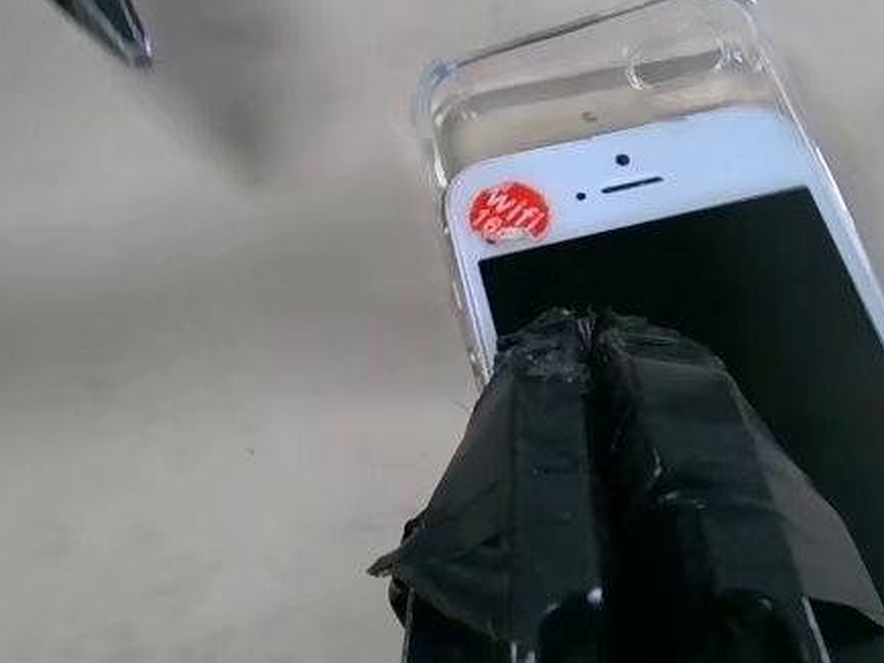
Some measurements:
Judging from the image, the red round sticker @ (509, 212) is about 12 millimetres long.
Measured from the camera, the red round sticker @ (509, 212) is 119 millimetres away.
